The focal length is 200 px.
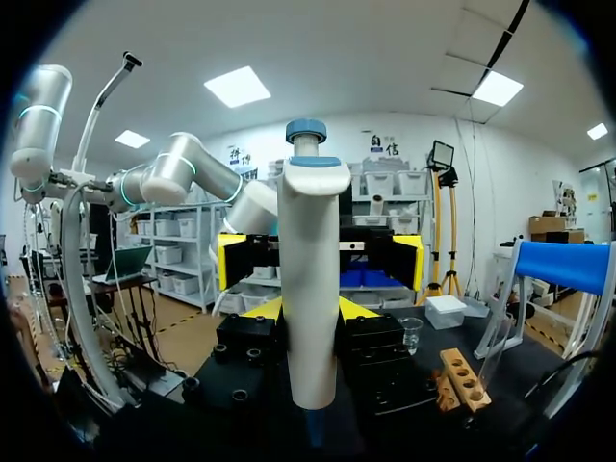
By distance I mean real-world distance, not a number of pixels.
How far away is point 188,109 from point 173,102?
26.1 centimetres

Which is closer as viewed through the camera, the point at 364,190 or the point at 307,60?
the point at 307,60

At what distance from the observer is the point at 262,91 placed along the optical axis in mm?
1898

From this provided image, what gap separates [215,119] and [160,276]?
2.558 m

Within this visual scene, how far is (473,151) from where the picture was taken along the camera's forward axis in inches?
79.36

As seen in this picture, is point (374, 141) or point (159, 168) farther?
point (374, 141)

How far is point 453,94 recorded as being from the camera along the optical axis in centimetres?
159.8

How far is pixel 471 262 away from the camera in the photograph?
6.454ft

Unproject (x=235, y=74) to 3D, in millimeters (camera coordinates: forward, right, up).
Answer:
(1530, -781, 1530)

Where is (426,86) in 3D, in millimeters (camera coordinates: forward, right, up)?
(1604, 1283, 1560)

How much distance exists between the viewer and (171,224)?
97.46 inches

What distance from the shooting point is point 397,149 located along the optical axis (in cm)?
226.7

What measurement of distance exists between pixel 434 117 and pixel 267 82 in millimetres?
2220

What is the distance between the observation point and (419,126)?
220.6 cm

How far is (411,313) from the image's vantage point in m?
0.611

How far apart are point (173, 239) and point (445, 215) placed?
352.3 cm
